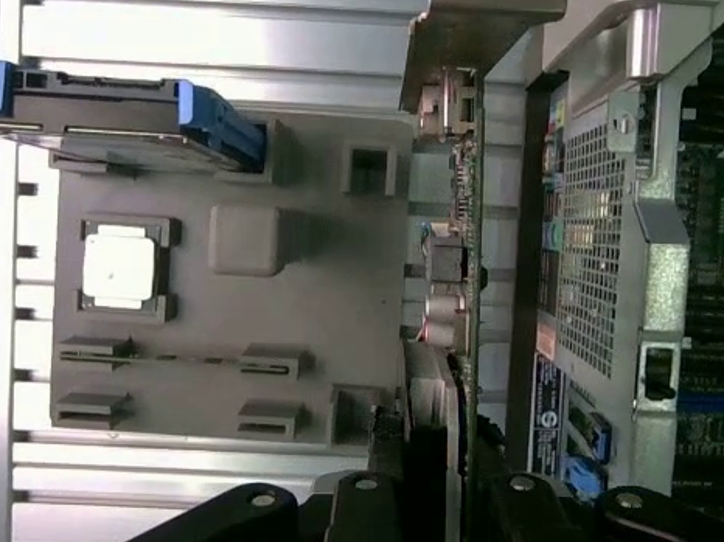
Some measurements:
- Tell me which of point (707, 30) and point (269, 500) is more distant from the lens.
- Of point (707, 30) and point (269, 500), the one with the larger depth is point (707, 30).
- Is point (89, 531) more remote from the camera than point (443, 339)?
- Yes.
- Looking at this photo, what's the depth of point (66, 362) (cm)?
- Seen from the camera, point (66, 362) lies at a depth of 37.7 centimeters.
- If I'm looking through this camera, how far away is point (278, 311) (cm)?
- The camera is separated from point (278, 311) by 39.3 centimeters.
